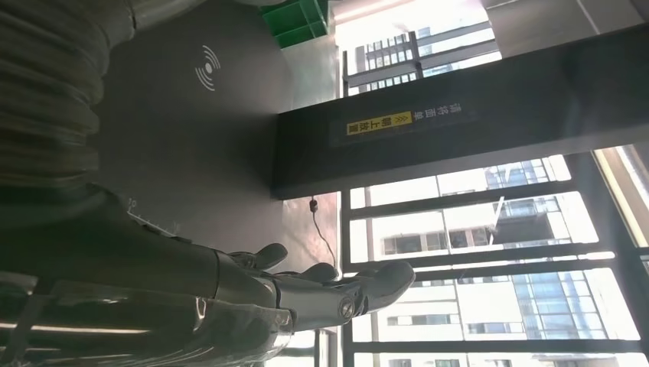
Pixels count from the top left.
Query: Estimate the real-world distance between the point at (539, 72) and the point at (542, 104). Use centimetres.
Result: It's about 5.0 cm.
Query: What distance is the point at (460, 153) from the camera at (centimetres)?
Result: Maybe 39.9 cm.
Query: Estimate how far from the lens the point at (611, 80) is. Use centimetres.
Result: I'd say 37.7 cm.
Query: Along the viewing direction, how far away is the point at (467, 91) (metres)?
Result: I'd say 0.432 m.
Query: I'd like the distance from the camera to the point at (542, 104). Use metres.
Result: The camera is 0.391 m from the point at (542, 104).
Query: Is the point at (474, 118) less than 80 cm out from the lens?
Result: yes
